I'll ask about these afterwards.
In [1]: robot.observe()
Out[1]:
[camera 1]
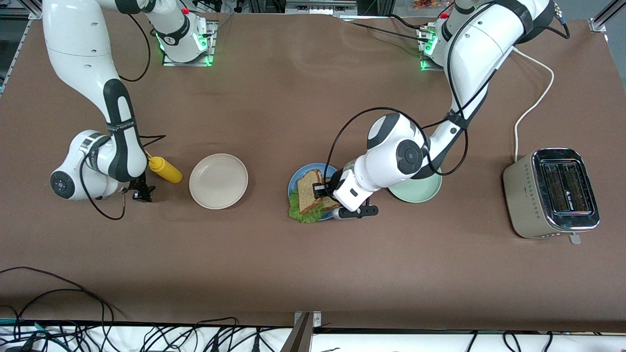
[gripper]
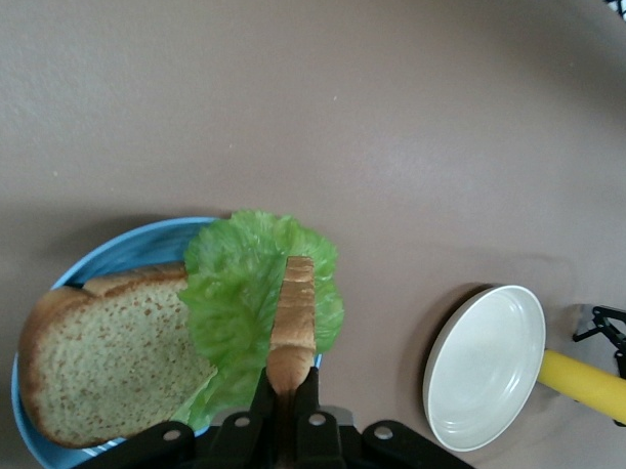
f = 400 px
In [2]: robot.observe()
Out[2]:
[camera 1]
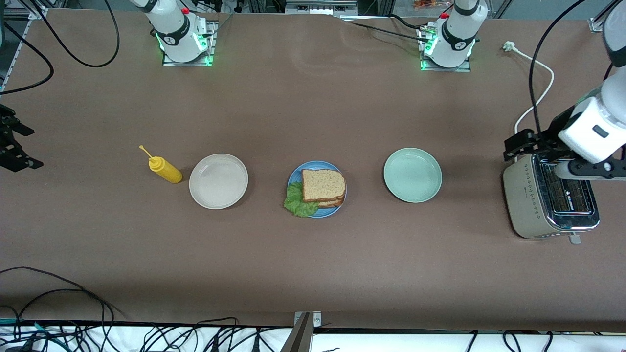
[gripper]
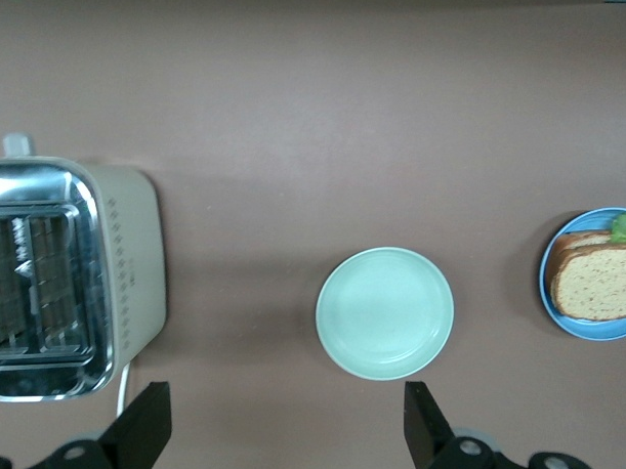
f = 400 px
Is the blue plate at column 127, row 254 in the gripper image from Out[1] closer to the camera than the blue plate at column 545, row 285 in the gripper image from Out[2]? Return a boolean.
true
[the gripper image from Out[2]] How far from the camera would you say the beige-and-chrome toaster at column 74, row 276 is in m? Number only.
0.395
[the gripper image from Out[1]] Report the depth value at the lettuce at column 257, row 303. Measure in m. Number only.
0.248
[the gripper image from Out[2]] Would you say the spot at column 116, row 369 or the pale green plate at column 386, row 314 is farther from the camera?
pale green plate at column 386, row 314
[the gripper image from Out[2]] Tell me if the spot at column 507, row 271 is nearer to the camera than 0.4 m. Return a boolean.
false
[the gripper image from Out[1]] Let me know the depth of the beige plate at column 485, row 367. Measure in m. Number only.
0.482
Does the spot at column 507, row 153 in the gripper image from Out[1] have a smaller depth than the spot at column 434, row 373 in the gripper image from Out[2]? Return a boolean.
true
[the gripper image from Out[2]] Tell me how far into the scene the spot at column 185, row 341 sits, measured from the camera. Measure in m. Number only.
0.593
